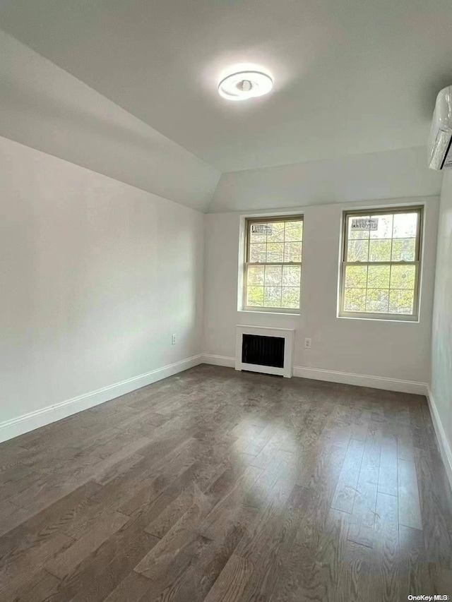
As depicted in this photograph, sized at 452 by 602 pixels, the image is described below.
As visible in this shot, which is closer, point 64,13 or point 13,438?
point 64,13

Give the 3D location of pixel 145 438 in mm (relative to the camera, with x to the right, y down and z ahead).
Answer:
(-634, 1089, 2686)

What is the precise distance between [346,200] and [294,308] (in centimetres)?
152

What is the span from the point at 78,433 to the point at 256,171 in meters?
3.39

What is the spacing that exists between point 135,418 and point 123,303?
4.06 feet

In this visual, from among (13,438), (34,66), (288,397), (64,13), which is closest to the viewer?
(64,13)

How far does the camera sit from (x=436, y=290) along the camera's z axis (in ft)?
11.4

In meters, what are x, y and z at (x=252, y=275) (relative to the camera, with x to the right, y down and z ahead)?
(0.39, -0.37, 4.98)

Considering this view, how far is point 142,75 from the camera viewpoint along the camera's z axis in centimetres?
211

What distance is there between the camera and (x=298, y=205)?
4453 mm

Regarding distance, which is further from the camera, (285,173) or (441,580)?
(285,173)

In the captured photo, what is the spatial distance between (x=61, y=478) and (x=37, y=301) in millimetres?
1394

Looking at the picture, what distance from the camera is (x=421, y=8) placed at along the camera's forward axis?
5.11ft

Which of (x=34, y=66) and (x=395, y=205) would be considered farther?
(x=395, y=205)

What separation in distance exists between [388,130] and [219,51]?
1729 mm

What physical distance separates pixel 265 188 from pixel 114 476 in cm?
357

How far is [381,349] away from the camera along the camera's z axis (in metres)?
4.11

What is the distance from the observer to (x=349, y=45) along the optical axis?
1801 millimetres

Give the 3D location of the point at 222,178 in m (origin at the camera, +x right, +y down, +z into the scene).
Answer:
(-0.04, -1.59, 4.42)

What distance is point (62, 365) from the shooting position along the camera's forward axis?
120 inches

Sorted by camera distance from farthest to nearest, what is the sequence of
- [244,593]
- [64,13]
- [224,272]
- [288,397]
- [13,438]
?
1. [224,272]
2. [288,397]
3. [13,438]
4. [64,13]
5. [244,593]

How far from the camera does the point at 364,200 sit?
161 inches

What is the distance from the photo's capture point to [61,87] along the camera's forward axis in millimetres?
2230
